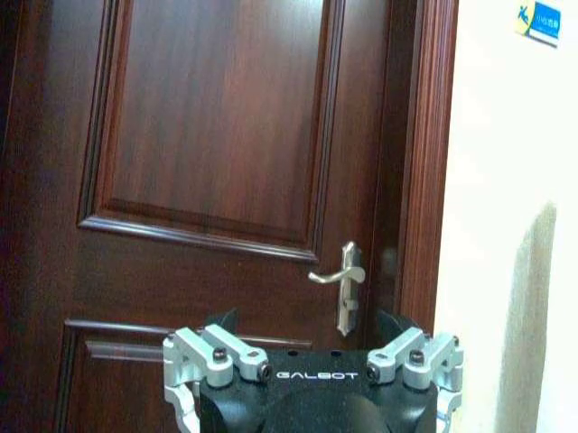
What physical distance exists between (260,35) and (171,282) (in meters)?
0.390

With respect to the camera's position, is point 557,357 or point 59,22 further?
point 557,357

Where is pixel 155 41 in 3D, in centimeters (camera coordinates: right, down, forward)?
(-25.0, -24.1, 52.8)

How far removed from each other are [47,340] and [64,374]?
0.050 meters

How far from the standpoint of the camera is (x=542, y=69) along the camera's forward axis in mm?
618

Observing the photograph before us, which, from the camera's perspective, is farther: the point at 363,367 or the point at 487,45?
the point at 487,45

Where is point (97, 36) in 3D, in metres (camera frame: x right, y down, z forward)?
(-0.342, -0.237, 0.505)

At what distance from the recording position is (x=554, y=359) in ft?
1.967

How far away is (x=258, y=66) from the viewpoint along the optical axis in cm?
57.2

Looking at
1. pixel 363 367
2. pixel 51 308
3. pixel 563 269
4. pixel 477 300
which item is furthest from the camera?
pixel 563 269

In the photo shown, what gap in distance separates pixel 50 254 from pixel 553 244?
0.948 metres

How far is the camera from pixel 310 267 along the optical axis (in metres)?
0.580

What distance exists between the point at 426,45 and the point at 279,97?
28.3cm

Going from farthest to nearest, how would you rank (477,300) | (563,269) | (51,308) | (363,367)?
(563,269)
(477,300)
(51,308)
(363,367)

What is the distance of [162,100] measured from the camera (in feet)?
1.731

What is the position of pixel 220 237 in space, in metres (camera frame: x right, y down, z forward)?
(-0.136, 0.026, 0.543)

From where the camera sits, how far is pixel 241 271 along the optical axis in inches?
21.61

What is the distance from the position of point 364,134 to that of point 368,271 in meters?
0.213

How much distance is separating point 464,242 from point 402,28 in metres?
0.344

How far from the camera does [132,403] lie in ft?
1.640

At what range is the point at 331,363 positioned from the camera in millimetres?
132

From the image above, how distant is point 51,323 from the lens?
476 millimetres
